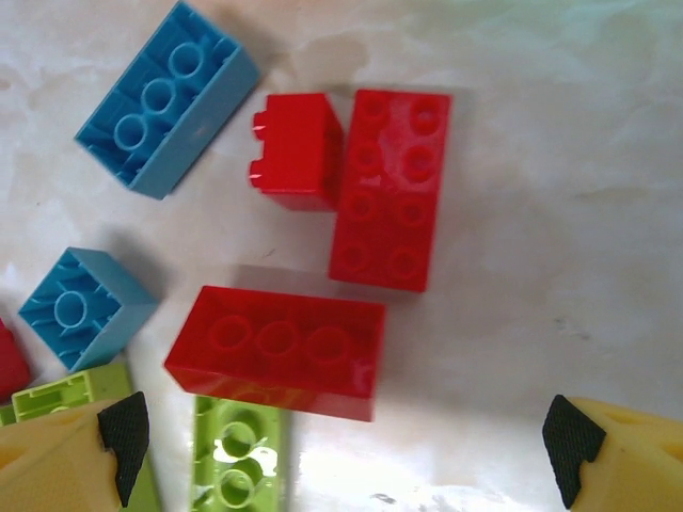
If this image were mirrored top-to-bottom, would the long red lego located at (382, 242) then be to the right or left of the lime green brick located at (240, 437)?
right
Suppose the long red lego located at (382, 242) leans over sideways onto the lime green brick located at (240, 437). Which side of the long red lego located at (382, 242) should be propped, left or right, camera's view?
left
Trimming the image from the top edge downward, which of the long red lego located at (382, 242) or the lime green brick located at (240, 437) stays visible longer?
the lime green brick
